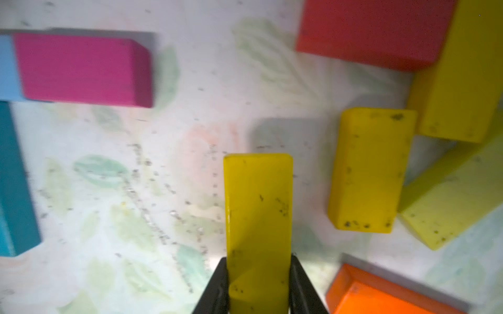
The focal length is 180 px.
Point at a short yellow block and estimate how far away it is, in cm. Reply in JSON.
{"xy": [258, 204], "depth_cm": 7.7}
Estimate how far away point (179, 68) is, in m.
0.096
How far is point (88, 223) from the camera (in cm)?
12.0
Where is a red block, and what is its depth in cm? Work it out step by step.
Position in the image: (367, 33)
Edge pixels: (298, 35), (445, 35)
Size in the image = 445 - 298 = 147 px
Real size ≈ 6.1 cm
Depth = focal length · real size / size in the image = 180 · 6.1 / 147 = 7.5 cm
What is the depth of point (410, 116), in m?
0.079
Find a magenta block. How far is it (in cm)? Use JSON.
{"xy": [81, 71], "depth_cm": 8.5}
